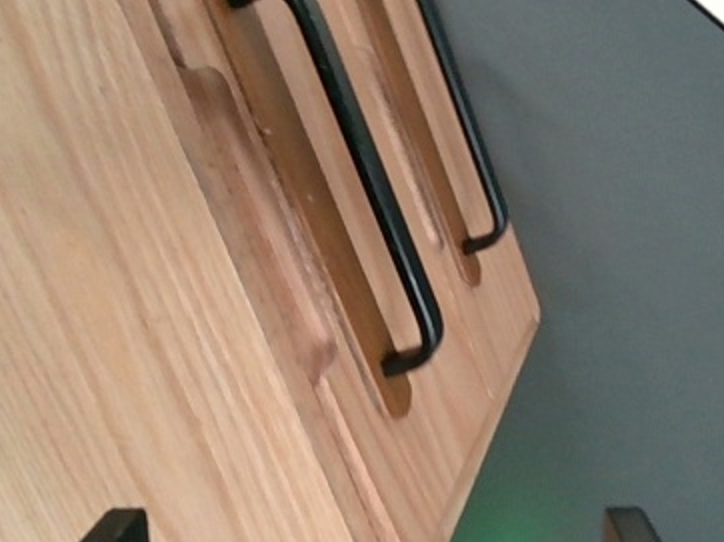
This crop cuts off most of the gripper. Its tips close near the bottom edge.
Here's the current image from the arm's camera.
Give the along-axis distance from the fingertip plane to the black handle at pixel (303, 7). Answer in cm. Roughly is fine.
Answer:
15 cm
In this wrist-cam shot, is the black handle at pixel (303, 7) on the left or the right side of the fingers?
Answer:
left
